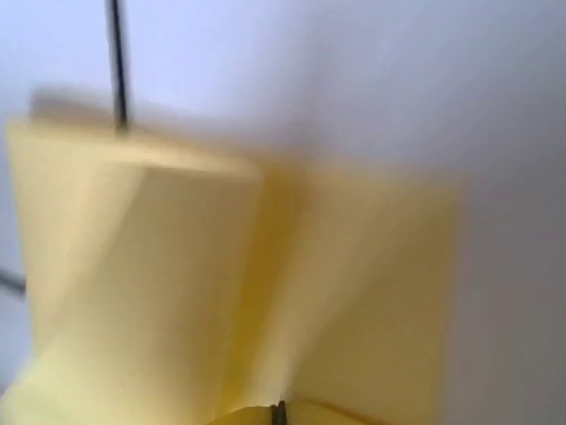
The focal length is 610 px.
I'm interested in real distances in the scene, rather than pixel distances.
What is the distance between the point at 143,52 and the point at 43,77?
34mm

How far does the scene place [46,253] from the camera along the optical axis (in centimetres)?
13.1

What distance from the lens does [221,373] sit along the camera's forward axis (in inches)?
4.12

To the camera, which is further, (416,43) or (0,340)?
(0,340)

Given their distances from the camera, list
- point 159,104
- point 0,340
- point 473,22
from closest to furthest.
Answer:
point 473,22, point 159,104, point 0,340

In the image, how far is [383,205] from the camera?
7.9 cm

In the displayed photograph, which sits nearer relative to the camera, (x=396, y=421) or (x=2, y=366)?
(x=396, y=421)

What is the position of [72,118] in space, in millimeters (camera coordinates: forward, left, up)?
(121, 43, 19)

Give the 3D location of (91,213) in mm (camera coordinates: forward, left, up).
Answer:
(116, 37, 0)

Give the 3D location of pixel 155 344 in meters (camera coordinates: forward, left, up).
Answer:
(0.112, 0.024, -0.025)

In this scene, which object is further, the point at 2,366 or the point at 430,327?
the point at 2,366

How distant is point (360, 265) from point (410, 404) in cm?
2.0

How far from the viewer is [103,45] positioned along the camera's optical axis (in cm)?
11.0

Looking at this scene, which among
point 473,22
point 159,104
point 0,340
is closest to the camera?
point 473,22

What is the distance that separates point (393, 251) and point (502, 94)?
0.02 meters

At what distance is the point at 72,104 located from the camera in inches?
4.73

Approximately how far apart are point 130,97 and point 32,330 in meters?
0.07

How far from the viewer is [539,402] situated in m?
0.07

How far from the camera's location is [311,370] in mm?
92

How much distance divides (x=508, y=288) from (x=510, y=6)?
1.22 inches

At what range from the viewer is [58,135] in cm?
11.9

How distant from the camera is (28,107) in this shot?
0.431 feet
